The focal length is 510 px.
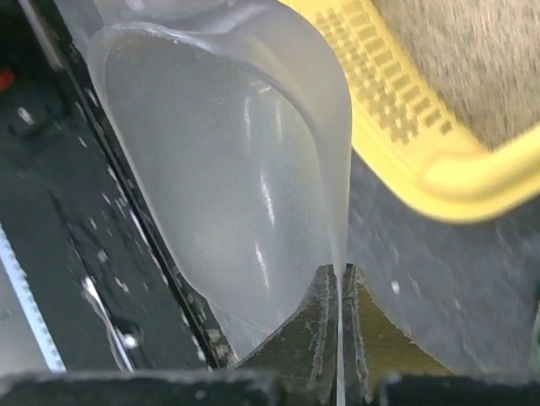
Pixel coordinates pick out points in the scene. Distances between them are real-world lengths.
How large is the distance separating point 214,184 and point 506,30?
1.312 feet

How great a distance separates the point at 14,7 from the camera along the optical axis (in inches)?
21.54

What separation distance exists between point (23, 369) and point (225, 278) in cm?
40.0

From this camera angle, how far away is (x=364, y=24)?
39.0 cm

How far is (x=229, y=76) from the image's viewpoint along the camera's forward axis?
0.465 feet

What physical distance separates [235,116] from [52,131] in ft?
1.400

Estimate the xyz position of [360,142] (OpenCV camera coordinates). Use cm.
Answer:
(6.8, -4.4, 37.3)

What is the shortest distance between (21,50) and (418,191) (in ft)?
1.355

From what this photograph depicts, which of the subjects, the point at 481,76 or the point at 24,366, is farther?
the point at 24,366

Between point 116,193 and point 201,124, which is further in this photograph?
point 116,193

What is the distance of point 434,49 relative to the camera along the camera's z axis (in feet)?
1.497

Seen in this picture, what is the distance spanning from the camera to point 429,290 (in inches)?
16.66

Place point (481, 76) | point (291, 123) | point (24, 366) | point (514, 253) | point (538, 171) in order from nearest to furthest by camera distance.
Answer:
1. point (291, 123)
2. point (538, 171)
3. point (514, 253)
4. point (481, 76)
5. point (24, 366)

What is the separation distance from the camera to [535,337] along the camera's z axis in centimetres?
39.4

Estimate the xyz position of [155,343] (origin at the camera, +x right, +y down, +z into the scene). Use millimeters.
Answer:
(-99, 124, 464)

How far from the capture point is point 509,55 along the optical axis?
0.437 m

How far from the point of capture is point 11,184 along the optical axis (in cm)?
52.1

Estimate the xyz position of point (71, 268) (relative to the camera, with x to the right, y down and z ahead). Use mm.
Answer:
(-177, 60, 493)

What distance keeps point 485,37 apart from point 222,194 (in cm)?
38.8

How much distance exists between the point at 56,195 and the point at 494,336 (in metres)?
0.418

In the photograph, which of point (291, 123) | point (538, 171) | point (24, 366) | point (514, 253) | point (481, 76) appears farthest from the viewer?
point (24, 366)

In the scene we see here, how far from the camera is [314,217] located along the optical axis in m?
0.147

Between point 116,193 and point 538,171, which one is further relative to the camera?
point 116,193
